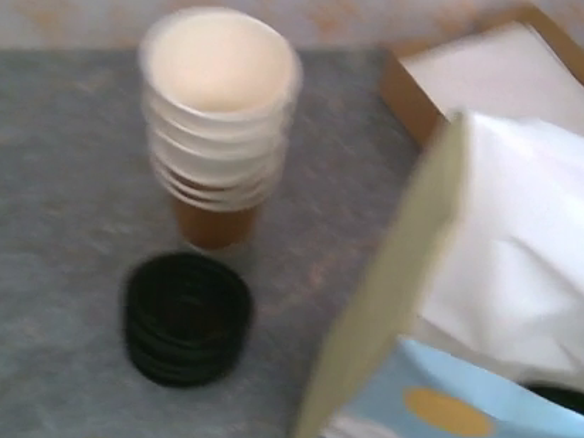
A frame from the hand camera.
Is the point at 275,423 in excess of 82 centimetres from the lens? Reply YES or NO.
NO.

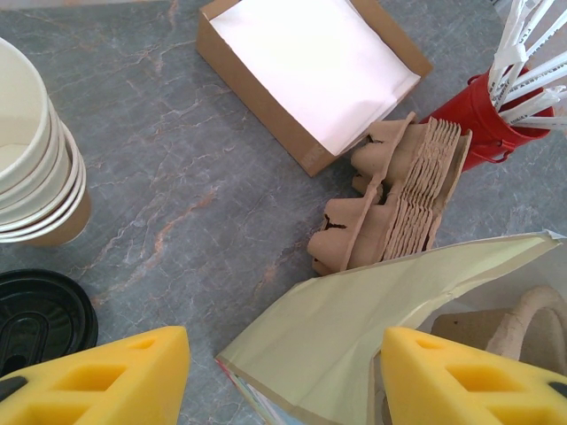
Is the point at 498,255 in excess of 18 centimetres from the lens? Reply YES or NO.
NO.

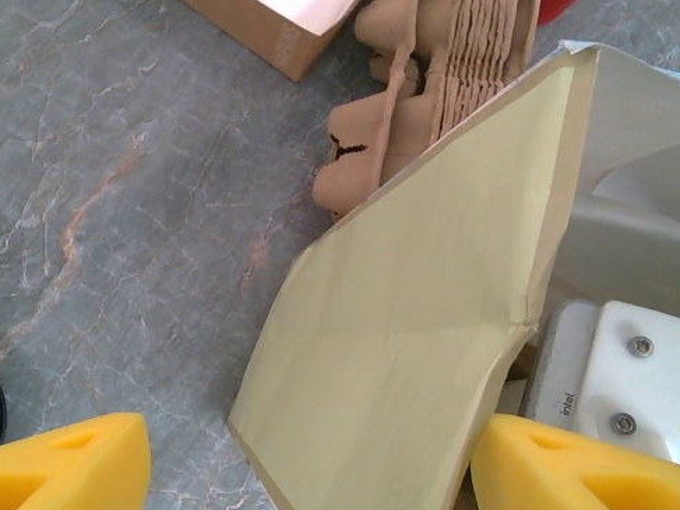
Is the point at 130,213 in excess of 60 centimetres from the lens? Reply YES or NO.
NO.

